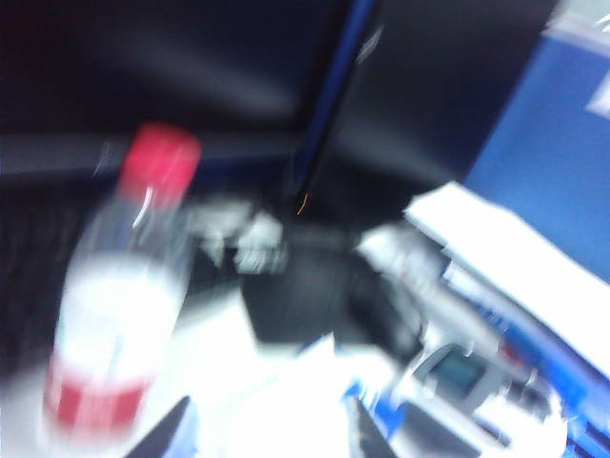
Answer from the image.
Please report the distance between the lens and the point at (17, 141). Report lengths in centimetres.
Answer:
30.5 centimetres
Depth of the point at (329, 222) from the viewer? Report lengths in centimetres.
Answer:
69.0 centimetres
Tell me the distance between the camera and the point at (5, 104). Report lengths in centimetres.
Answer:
28.6 centimetres
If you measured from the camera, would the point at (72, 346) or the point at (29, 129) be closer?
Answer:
the point at (72, 346)
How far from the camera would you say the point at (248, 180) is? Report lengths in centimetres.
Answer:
74.5 centimetres
